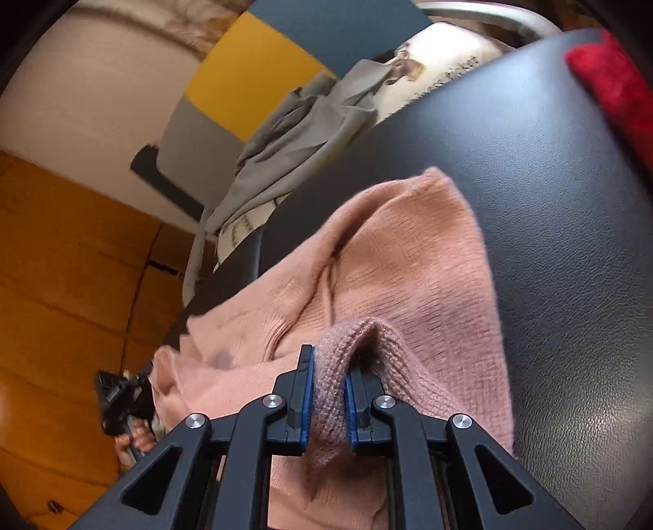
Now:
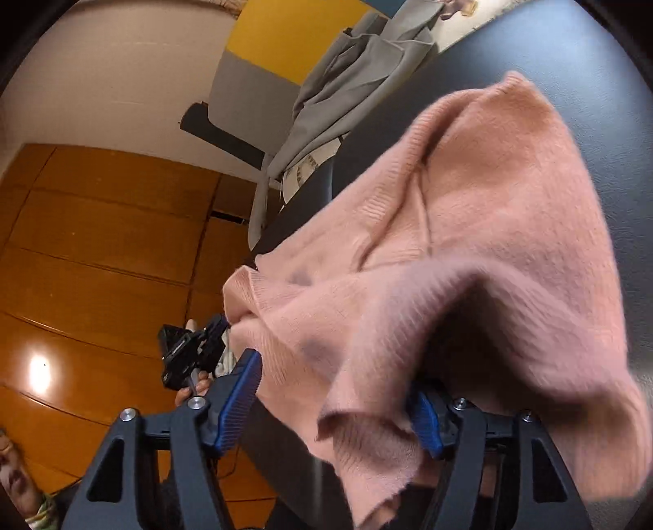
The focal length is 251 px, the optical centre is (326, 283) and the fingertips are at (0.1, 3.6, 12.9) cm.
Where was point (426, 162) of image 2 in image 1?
[337, 257]
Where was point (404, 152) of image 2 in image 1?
[317, 248]
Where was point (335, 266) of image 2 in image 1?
[253, 346]
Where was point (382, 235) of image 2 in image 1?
[294, 323]
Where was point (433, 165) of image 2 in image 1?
[343, 260]
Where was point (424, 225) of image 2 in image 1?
[328, 318]
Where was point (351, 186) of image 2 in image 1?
[272, 270]
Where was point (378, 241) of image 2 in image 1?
[290, 328]
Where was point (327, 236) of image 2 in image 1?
[249, 315]
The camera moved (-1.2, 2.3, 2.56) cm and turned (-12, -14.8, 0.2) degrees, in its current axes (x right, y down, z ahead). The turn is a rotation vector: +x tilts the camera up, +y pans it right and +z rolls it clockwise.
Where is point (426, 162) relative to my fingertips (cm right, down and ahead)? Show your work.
In image 1: (337, 257)
Lens distortion: too large to triangulate
Estimated depth: about 14.2 cm
Right of the camera: about 6.6 cm
Down from the camera: about -8.0 cm
From the fingertips = (right, down, depth) - fingertips = (6.6, -8.0, 14.2) - (0.1, 3.6, 12.9) = (6.5, -11.6, 1.3) cm
Between the fingers? no
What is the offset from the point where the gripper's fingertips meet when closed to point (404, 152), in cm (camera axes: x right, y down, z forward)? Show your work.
In image 1: (317, 248)
Lens distortion: too large to triangulate
Estimated depth: about 14.3 cm
Right of the camera: about 5.2 cm
Down from the camera: about -8.6 cm
From the fingertips = (right, down, depth) - fingertips = (5.2, -8.6, 14.3) - (0.1, 3.6, 12.9) = (5.1, -12.2, 1.4) cm
Between the fingers? no
